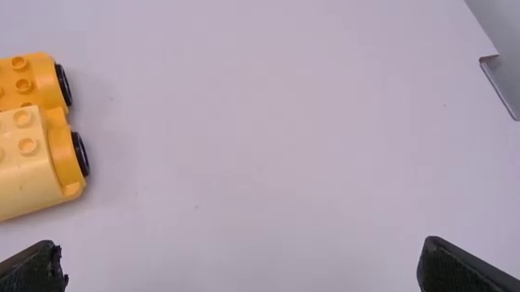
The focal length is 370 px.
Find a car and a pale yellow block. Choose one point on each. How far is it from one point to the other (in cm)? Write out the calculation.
Car: at (15, 134), depth ≈ 18.2 cm
Pale yellow block: at (20, 164), depth ≈ 17.7 cm
Offset in the image plane ≈ 1.5 cm
Depth offset = 18.2 - 17.7 = 0.5 cm
Distance = √(offset in the image plane² + depth offset²) = √(1.5² + 0.5²) = 1.6 cm
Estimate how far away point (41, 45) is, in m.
0.250
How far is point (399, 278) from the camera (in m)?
0.229
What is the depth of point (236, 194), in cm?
23.1
